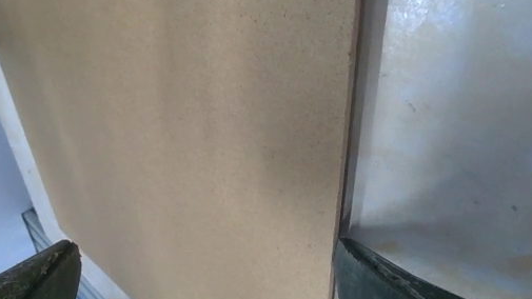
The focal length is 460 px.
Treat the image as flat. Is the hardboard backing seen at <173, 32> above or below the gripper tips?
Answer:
above
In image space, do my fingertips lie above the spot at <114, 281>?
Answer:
yes
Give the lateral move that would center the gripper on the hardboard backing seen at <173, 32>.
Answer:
left: 1.2 cm
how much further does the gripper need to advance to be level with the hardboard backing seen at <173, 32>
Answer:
6.8 cm
